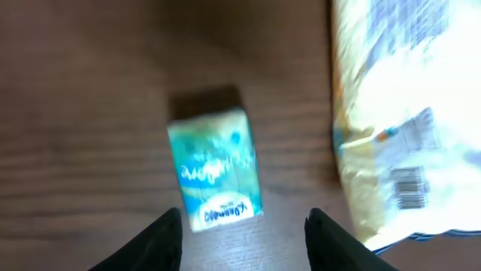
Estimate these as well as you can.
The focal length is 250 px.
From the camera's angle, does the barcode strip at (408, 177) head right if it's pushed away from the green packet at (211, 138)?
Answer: yes
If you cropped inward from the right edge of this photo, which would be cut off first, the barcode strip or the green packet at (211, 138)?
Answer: the barcode strip
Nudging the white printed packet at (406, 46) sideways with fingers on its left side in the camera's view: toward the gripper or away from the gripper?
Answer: away from the gripper
